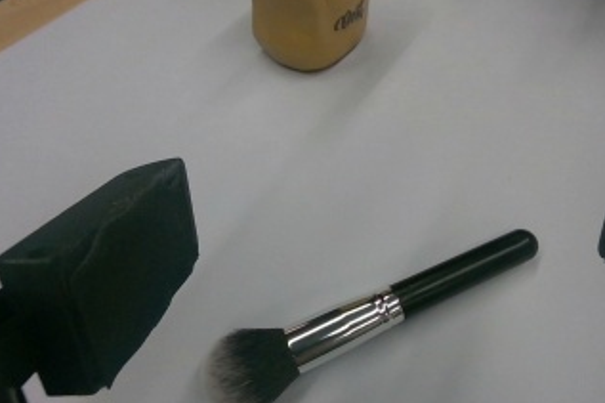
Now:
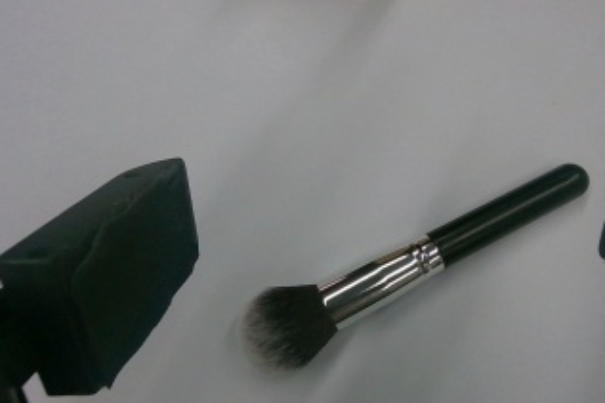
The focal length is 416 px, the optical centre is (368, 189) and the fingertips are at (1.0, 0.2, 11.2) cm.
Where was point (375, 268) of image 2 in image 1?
[338, 315]
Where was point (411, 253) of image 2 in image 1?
[373, 302]
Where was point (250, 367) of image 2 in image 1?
out of view
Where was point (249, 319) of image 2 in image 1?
[214, 356]
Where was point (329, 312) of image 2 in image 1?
[292, 354]
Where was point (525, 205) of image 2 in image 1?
[480, 264]
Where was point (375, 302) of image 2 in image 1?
[336, 348]
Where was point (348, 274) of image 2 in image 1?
[312, 319]
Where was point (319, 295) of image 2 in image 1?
[284, 337]
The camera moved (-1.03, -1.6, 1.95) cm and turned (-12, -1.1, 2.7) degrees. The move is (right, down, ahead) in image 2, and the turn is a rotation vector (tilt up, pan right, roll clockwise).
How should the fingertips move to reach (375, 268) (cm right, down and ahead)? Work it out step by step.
In image 1: (338, 315)
Lens distortion: small
Without the rotation = (338, 315) rotated by (12, 1.1, -2.7) degrees = (351, 225)
Shift in y = 225 − 268 = -43 px
Pixels from centre = 225 − 189 = 36 px
Depth = (focal length × move down − pixels from centre × move ahead) / shift = (416 × (-1.6) − 36 × 1.95) / (-43) = (-665.6 − 70.2) / (-43) = -735.8 / (-43) = 17.1 cm
Right of the camera = (x − centre x) × depth / focal length = (375 − 368) × 17.1 / 416 = 0.3 cm
Down from the camera = (y − centre y) × depth / focal length = (268 − 189) × 17.1 / 416 = 3.2 cm
Offset = (right, down, depth) − fingertips = (0.3, 3.2, 17.1) − (1.0, 0.2, 11.2) = (-0.7, 3.0, 5.9) cm
Between the fingers? no
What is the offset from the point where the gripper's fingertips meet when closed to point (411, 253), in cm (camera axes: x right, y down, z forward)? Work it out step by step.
In image 1: (373, 302)
Lens distortion: small
Without the rotation = (373, 302) rotated by (12, 1.1, -2.7) degrees = (384, 212)
Shift in y = 212 − 253 = -41 px
Pixels from centre = 212 − 189 = 23 px
Depth = (focal length × move down − pixels from centre × move ahead) / shift = (416 × (-1.6) − 23 × 1.95) / (-41) = (-665.6 − 44.85) / (-41) = -710.45 / (-41) = 17.3 cm
Right of the camera = (x − centre x) × depth / focal length = (411 − 368) × 17.3 / 416 = 1.8 cm
Down from the camera = (y − centre y) × depth / focal length = (253 − 189) × 17.3 / 416 = 2.7 cm
Offset = (right, down, depth) − fingertips = (1.8, 2.7, 17.3) − (1.0, 0.2, 11.2) = (0.8, 2.5, 6.1) cm
Between the fingers? no
